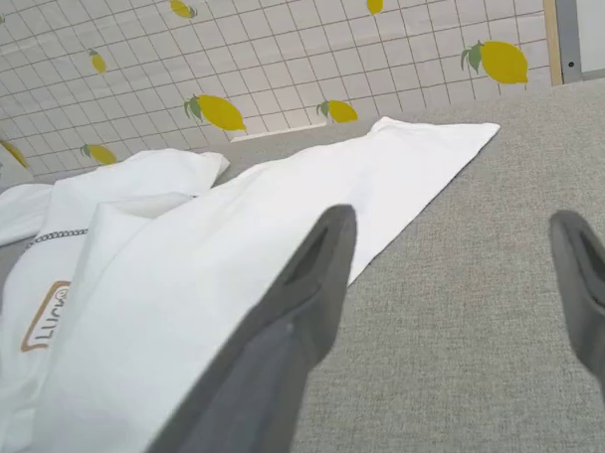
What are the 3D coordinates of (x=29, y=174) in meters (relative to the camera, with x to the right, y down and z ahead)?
(-0.651, -0.134, 1.387)

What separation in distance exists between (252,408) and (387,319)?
0.539 ft

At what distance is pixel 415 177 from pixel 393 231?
4.7 centimetres

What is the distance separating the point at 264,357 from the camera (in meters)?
0.075

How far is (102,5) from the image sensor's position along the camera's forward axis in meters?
1.015

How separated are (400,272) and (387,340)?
0.040 m

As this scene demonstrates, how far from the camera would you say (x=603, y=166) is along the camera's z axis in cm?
24.8

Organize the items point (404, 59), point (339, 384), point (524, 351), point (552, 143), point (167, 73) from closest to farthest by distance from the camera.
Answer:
point (524, 351), point (339, 384), point (552, 143), point (404, 59), point (167, 73)

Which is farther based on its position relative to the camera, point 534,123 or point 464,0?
point 464,0

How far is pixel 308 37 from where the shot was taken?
0.916 meters

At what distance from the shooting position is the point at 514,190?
0.859 feet

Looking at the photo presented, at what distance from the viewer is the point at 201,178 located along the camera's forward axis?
16.45 inches

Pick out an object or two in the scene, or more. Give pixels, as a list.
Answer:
- garment (196, 267)

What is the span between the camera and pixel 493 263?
0.225 metres

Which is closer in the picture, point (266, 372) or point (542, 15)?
point (266, 372)

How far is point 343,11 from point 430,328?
77.6 cm

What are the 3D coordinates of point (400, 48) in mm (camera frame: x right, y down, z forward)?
(173, -326, 865)

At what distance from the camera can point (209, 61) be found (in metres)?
1.020
